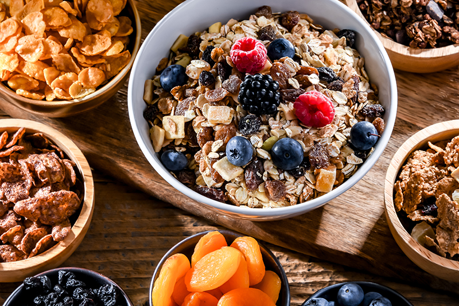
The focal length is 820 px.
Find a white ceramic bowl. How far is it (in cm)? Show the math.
Location: (242, 8)
Opposite edges: (132, 69), (391, 69)
Size in pixels = 391 − 132 = 259 px
True size ≈ 15.4 cm
Distance = focal length × true size ÷ size in pixels = 820 × 15.4 ÷ 259 = 48.8 cm
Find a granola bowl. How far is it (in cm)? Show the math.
Location: (224, 15)
Opposite edges: (135, 135), (384, 50)
Size in pixels = √((384 − 135)² + (135 − 50)²) = 263 px
True size ≈ 15.4 cm
Distance = focal length × true size ÷ size in pixels = 820 × 15.4 ÷ 263 = 48.0 cm
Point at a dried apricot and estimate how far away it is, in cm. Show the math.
Location: (214, 270)
Opposite edges: (186, 287), (240, 252)
Size in pixels = √((240 − 186)² + (287 − 252)²) = 64 px
True size ≈ 3.5 cm
Distance = focal length × true size ÷ size in pixels = 820 × 3.5 ÷ 64 = 44.8 cm
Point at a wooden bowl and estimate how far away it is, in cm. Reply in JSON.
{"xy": [448, 264], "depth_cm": 45.4}
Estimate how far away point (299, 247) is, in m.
0.503
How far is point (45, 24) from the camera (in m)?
0.486
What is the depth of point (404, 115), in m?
0.522
